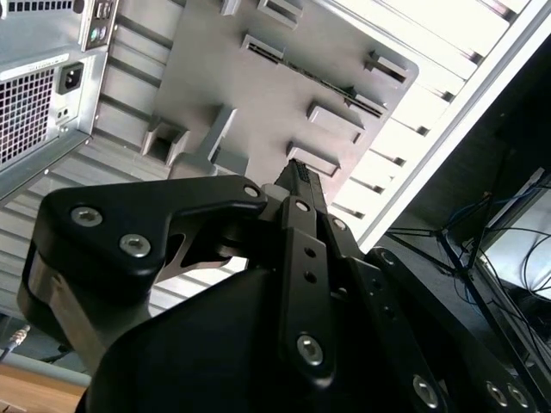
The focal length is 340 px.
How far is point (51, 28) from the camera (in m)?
0.222
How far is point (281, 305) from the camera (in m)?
0.073
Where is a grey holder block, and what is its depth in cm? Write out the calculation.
Position in the image: (165, 138)
Opposite edges: (145, 134), (183, 150)
Apparent size = √((183 - 145)² + (150 - 134)²) = 41 px
Real size ≈ 4.1 cm
Distance = focal length · real size / apparent size = 340 · 4.1 / 41 = 34.0 cm
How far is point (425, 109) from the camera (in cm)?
34.4
